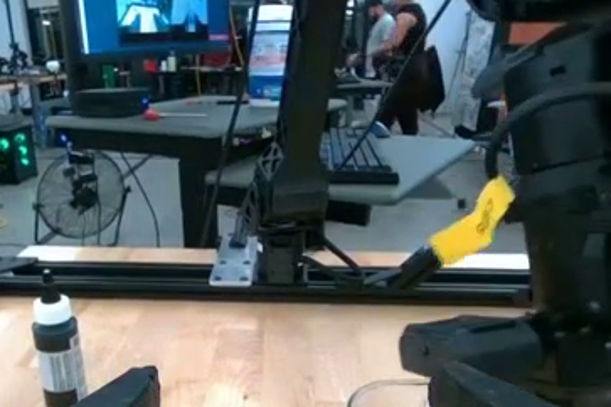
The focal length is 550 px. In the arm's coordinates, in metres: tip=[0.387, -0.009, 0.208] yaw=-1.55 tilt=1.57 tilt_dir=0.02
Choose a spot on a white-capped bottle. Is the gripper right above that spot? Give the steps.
White-capped bottle: at (54, 347)
Going straight down, the gripper lands: below the picture
Offset right in the picture ≈ -0.157 m
Offset up in the picture ≈ 0.283 m
Picture right, in the arm's axes = (cos(yaw), sin(yaw)) = (cos(-1.55), sin(-1.55)) = (0.021, -1.000)
Picture up, in the arm's axes = (-sin(yaw), cos(yaw)) = (1.000, 0.021)
Move = offset right × picture right + offset up × picture up = -0.157 × (0.021, -1.000) + 0.283 × (1.000, 0.021) = (0.280, 0.163) m
Goal = tip + move = (0.387, -0.009) + (0.280, 0.163) = (0.667, 0.154) m
Length of the move = √(0.280² + 0.163²) = 0.324 m
Lined up (within 0.02 m)? 0.324 ≥ 0.02, so no
